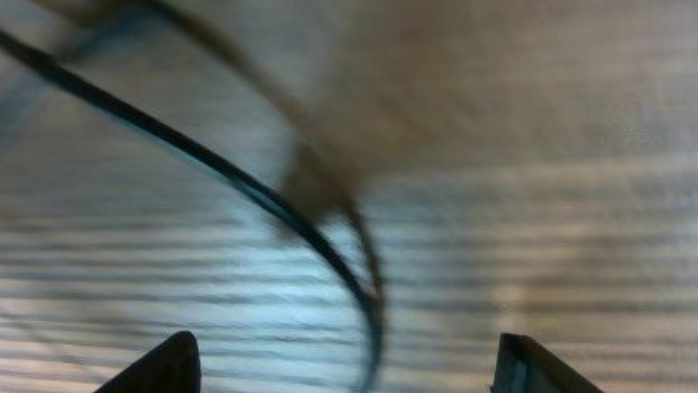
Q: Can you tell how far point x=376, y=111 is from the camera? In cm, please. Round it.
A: Its depth is about 9 cm.
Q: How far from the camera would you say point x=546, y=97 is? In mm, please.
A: Estimated at 76 mm.
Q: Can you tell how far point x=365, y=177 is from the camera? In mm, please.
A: Depth: 92 mm.
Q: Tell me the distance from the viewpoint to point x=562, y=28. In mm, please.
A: 70 mm.
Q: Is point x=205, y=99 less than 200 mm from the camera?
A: Yep
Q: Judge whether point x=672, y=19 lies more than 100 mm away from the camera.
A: Nope
